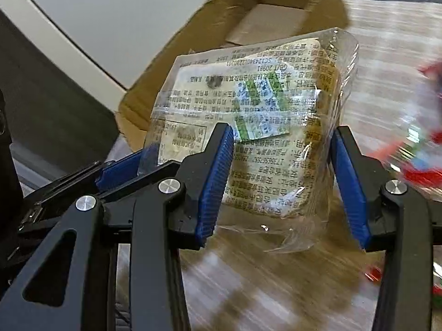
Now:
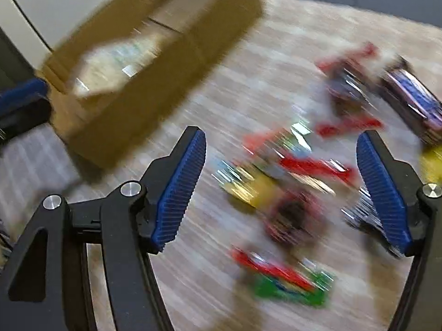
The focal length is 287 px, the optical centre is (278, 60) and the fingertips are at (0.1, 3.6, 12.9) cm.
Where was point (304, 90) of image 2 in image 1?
[410, 97]
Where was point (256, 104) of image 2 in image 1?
[363, 118]
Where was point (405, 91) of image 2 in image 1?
out of view
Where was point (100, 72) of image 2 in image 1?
[182, 101]
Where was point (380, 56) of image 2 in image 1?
out of view
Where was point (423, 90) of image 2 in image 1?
out of view
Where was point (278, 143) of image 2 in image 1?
[397, 156]
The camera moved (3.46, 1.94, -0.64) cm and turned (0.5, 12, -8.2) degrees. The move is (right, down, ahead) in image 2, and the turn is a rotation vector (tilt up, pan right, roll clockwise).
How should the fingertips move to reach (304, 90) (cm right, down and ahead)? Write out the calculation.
Same point in image 1: (410, 97)
Lens distortion: too large to triangulate
Depth: about 25.0 cm
Right of the camera = (x - centre x) * depth / focal length = (304 - 278) * 25.0 / 287 = 2.3 cm
Down from the camera = (y - centre y) * depth / focal length = (90 - 60) * 25.0 / 287 = 2.6 cm
Offset = (right, down, depth) - fingertips = (2.3, 2.6, 25.0) - (0.1, 3.6, 12.9) = (2.2, -1.0, 12.1) cm
Would the fingertips close on that exact spot? no
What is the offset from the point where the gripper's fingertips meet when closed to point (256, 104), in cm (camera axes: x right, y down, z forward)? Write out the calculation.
Same point in image 1: (363, 118)
Lens distortion: too large to triangulate
Depth: about 24.9 cm
Right of the camera = (x - centre x) * depth / focal length = (256 - 278) * 24.9 / 287 = -1.9 cm
Down from the camera = (y - centre y) * depth / focal length = (104 - 60) * 24.9 / 287 = 3.8 cm
Offset = (right, down, depth) - fingertips = (-1.9, 3.8, 24.9) - (0.1, 3.6, 12.9) = (-2.0, 0.2, 12.0) cm
Would the fingertips close on that exact spot? no
